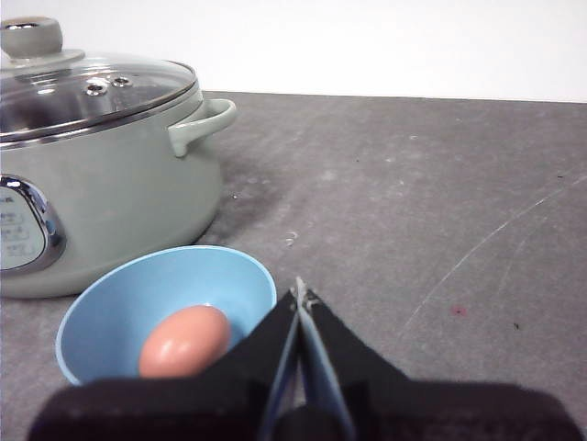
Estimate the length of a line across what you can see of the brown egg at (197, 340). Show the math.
Physical size ≈ 5.0 cm
Edge pixels: (143, 342), (229, 339)
Size in the image = sqrt((229 - 143)^2 + (342 - 339)^2) = 86 px
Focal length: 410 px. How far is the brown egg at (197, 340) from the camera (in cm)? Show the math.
Distance from the camera = focal length * physical size / size in the image = 410 * 5.0 / 86 = 23.8 cm
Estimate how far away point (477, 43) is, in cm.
66.6
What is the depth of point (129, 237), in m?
0.31
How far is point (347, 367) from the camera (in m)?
0.08
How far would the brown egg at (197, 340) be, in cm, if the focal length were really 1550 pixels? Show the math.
Distance from the camera = focal length * physical size / size in the image = 1550 * 5.0 / 86 = 90.1 cm
